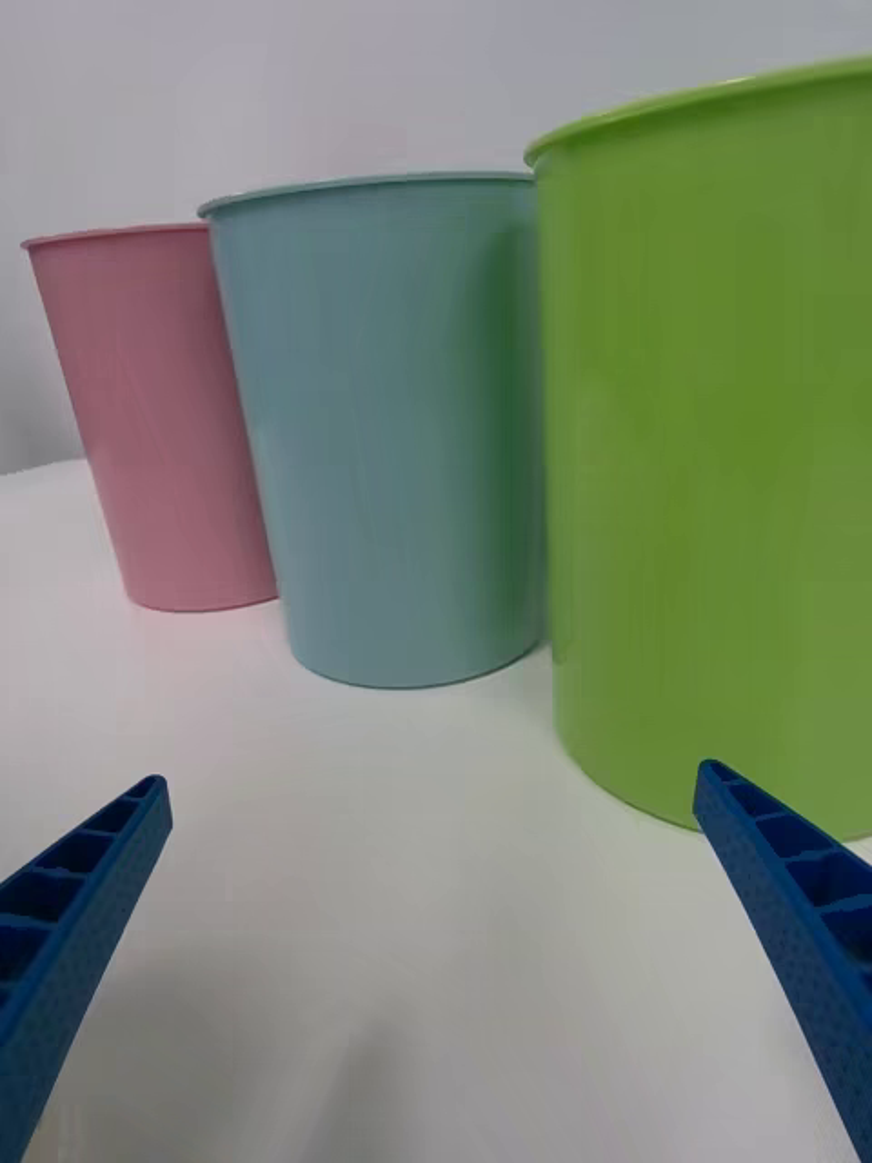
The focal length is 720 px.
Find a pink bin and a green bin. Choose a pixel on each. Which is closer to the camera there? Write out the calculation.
Pink bin: pixel (171, 418), depth: about 40.9 cm
Green bin: pixel (727, 453), depth: about 19.7 cm
Compare the depths: 19.7 < 40.9
Closer to the camera: green bin
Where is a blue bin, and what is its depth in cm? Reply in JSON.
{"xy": [384, 438], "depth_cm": 30.5}
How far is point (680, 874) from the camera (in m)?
0.236
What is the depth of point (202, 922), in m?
0.231
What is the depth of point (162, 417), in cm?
40.8
